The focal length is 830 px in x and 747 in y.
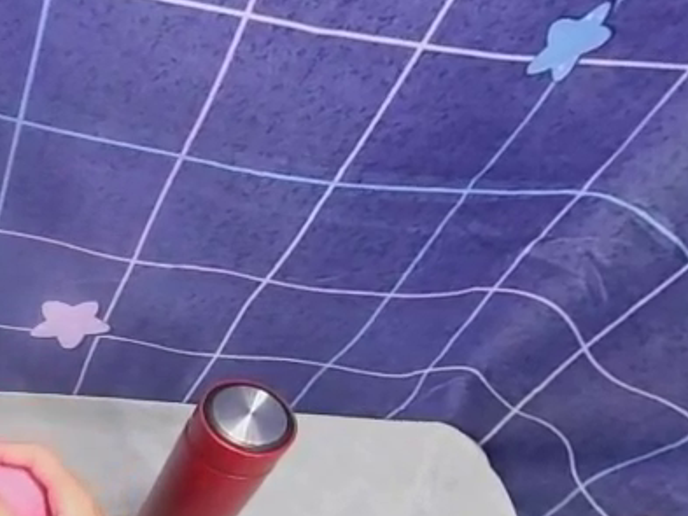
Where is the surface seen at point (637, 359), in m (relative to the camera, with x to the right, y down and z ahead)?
(0.206, 0.086, 0.701)

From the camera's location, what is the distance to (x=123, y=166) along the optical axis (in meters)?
0.531

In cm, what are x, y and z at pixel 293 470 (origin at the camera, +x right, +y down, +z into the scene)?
(-4.2, 21.3, 75.9)

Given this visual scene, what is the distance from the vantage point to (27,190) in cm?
53.5

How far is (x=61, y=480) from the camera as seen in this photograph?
462mm

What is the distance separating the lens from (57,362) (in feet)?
2.237

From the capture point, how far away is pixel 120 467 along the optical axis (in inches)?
27.00

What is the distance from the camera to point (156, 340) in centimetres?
68.3

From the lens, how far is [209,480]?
535 millimetres

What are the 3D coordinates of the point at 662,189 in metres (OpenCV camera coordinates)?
(0.214, -0.050, 0.694)

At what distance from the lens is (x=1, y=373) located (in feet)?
2.228

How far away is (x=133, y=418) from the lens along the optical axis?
722 mm
